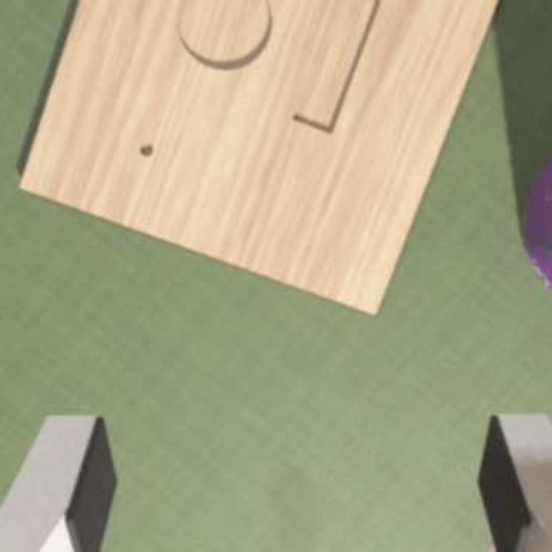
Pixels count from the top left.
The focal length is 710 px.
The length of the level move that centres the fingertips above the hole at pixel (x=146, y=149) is 8.2 centimetres.
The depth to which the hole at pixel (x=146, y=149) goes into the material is 0.4 centimetres.
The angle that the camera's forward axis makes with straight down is 8°.
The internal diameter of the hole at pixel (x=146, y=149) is 0.5 centimetres.
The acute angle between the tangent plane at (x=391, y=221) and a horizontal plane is 0°.
